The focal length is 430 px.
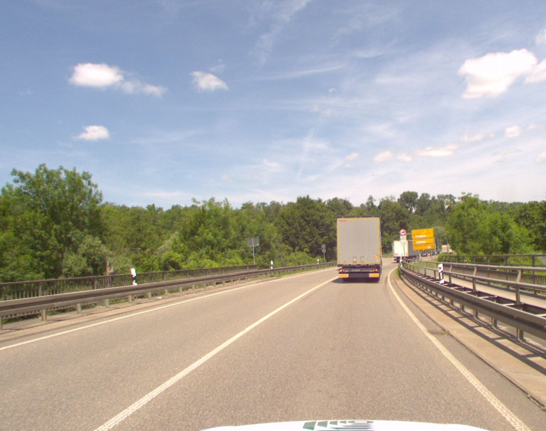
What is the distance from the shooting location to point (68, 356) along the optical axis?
23.9 feet

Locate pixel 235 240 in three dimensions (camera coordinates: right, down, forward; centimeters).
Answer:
(-279, 211, 3638)

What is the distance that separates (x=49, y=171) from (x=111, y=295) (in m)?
41.8

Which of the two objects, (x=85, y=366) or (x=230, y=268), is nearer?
(x=85, y=366)

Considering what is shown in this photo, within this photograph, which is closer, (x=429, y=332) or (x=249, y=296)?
(x=429, y=332)

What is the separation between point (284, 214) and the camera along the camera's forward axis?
6780 cm

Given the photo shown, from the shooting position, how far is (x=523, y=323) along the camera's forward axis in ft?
18.2

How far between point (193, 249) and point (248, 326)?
89.0 feet

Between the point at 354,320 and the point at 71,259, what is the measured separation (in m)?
44.7

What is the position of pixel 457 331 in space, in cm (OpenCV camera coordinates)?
(355, 219, 775)

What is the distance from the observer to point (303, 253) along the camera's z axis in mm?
60546

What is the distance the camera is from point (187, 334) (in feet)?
29.6

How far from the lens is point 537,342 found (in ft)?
20.4

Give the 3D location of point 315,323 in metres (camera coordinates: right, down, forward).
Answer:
(1.01, 2.47, 9.76)

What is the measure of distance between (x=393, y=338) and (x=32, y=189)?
48409mm

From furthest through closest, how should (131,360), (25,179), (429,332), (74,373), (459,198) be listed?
(25,179) > (459,198) > (429,332) > (131,360) > (74,373)

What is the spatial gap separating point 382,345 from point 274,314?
195 inches

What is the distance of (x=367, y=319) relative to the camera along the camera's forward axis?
10202 millimetres

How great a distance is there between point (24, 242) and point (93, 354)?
144 feet

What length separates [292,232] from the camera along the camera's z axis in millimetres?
63920

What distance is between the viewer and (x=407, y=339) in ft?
24.6

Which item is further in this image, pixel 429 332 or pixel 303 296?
pixel 303 296

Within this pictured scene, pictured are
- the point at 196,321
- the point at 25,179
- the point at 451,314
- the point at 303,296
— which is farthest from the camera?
the point at 25,179
